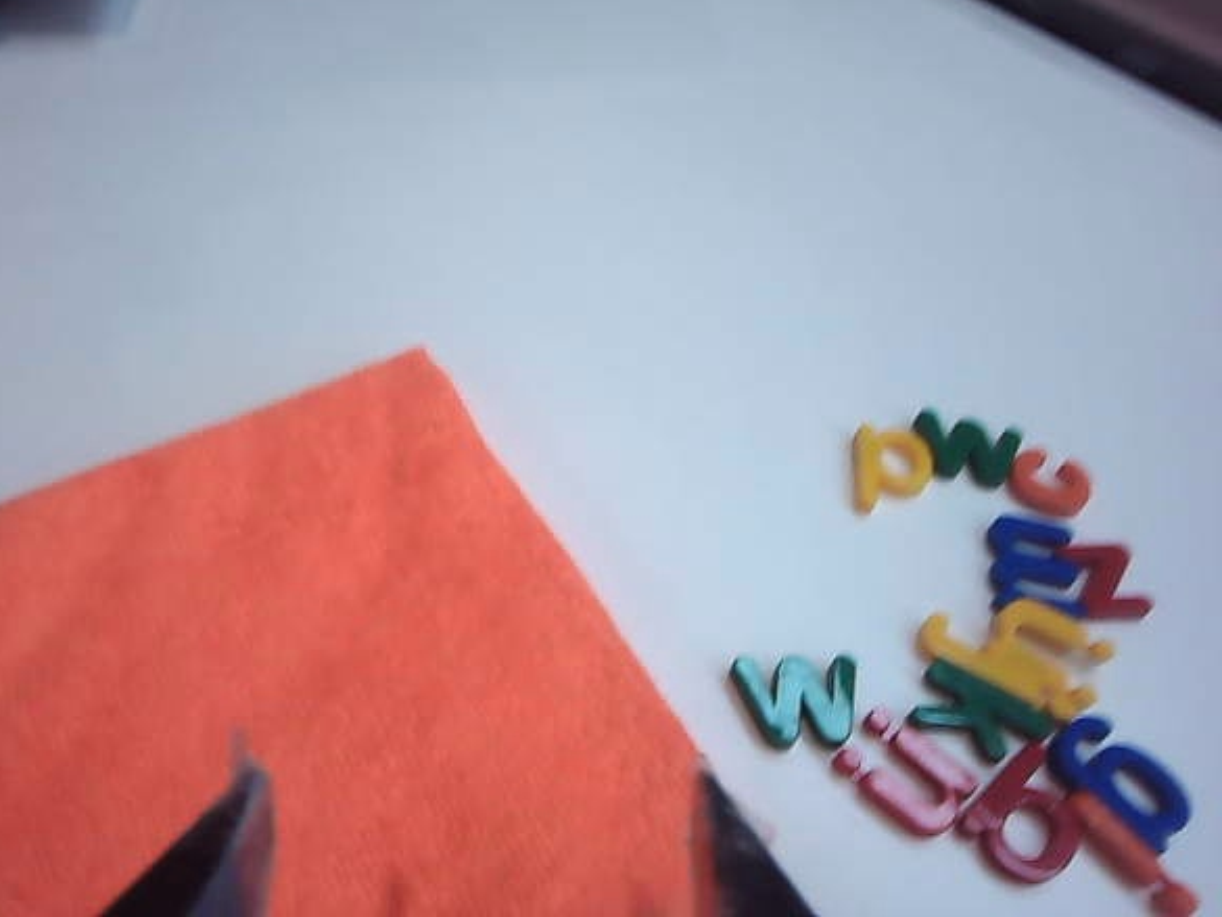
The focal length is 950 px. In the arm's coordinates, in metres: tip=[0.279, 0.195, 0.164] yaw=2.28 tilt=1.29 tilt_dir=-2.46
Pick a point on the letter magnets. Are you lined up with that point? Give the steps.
Letter magnets: pixel (993, 646)
Spot straight below the gripper: below the picture
Error right in the picture ≈ 0.131 m
Error up in the picture ≈ 0.092 m
Picture right, in the arm's axes = (cos(yaw), sin(yaw)) = (cos(2.28), sin(2.28)) = (-0.651, 0.759)
Picture up, in the arm's axes = (-sin(yaw), cos(yaw)) = (-0.759, -0.651)
Move = error right × picture right + error up × picture up = 0.131 × (-0.651, 0.759) + 0.092 × (-0.759, -0.651) = (-0.155, 0.040) m
New position = tip + move = (0.279, 0.195) + (-0.155, 0.040) = (0.124, 0.235) m
Distance to move = √((-0.155)² + 0.040²) = 0.160 m
Lined up (within 0.02 m)? 0.160 ≥ 0.02, so no
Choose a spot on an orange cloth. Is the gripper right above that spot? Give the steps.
Orange cloth: pixel (285, 690)
Spot straight below the gripper: below the picture
Error right in the picture ≈ -0.051 m
Error up in the picture ≈ 0.067 m
Picture right, in the arm's axes = (cos(yaw), sin(yaw)) = (cos(2.28), sin(2.28)) = (-0.651, 0.759)
Picture up, in the arm's axes = (-sin(yaw), cos(yaw)) = (-0.759, -0.651)
Move = error right × picture right + error up × picture up = -0.051 × (-0.651, 0.759) + 0.067 × (-0.759, -0.651) = (-0.018, -0.082) m
New position = tip + move = (0.279, 0.195) + (-0.018, -0.082) = (0.261, 0.113) m
Distance to move = √((-0.018)² + (-0.082)²) = 0.084 m
Lined up (within 0.02 m)? 0.084 ≥ 0.02, so no
